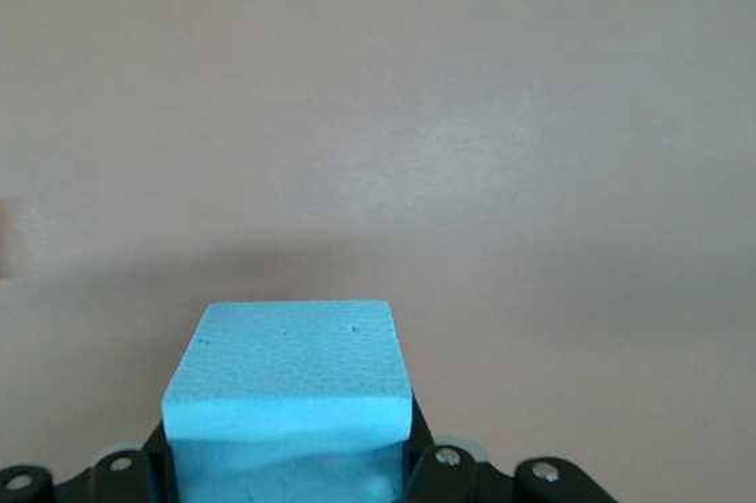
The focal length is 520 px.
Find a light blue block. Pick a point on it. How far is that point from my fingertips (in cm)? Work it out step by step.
Where the fingertips would meet: pixel (297, 404), depth ≈ 16.4 cm
Light blue block: pixel (289, 397), depth ≈ 11.7 cm
Forward = object depth - fingertip depth = 11.7 - 16.4 = -4.7 cm
Right of the fingertips ≈ 0.1 cm
Down from the fingertips ≈ -1.8 cm
Straight-line distance = sqrt(forward^2 + right^2 + down^2) = sqrt((-4.7)^2 + 0.1^2 + (-1.8)^2) = 5.0 cm
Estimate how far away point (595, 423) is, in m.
0.376
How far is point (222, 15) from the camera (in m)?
0.383
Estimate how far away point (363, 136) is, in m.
0.381
